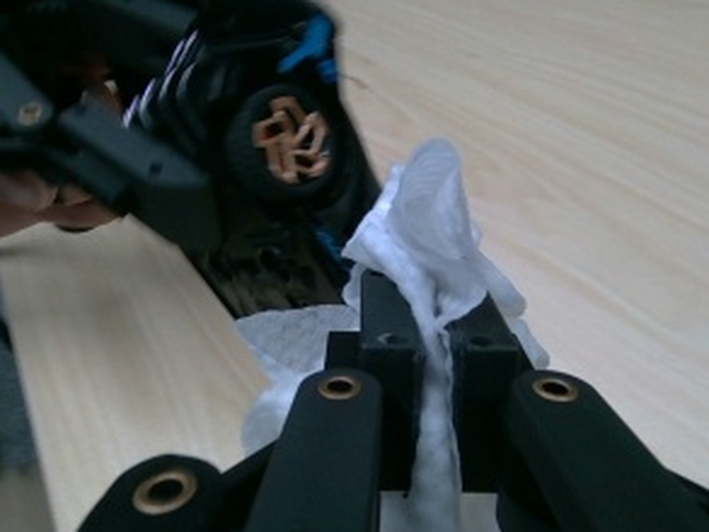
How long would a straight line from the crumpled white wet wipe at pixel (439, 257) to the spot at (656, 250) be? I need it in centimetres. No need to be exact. 18 cm.
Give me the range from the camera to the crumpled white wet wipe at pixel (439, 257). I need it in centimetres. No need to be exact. 9 cm.
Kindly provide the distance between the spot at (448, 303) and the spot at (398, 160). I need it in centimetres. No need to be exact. 23 cm.
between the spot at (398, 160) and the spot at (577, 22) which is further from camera The spot at (577, 22).
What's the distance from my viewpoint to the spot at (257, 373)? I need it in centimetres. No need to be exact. 22 cm.
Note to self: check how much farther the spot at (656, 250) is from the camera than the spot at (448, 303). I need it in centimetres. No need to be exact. 14 cm.
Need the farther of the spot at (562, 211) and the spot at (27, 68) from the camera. The spot at (562, 211).
